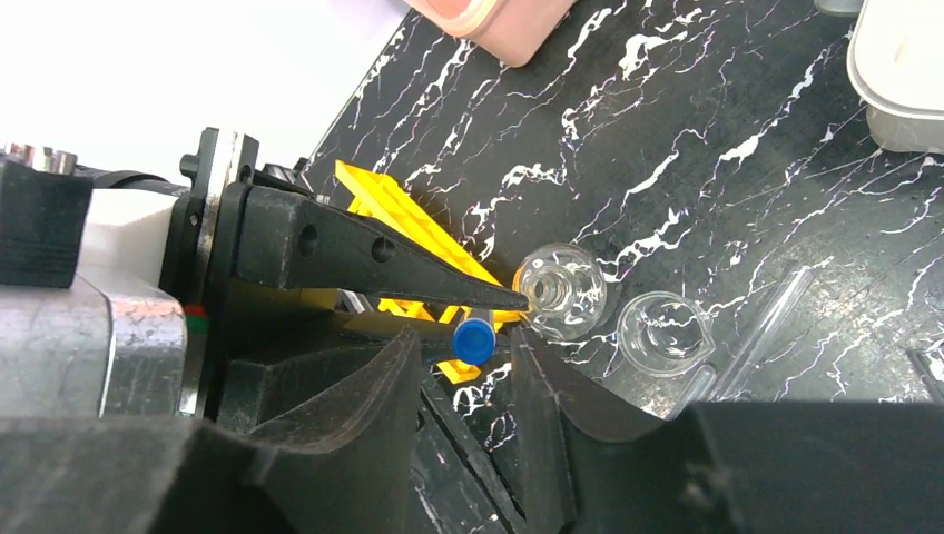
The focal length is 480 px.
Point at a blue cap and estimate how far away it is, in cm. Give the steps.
Pixel: (473, 338)
Edges: (474, 318), (474, 364)
Apparent size = 364 - 318 = 46 px
True size: about 1.7 cm
Distance = focal length * true size / apparent size = 480 * 1.7 / 46 = 17.7 cm
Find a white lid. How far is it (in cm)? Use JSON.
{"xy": [896, 49], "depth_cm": 20.8}
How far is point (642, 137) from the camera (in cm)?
40.6
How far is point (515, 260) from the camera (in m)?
0.463
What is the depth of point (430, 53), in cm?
53.8
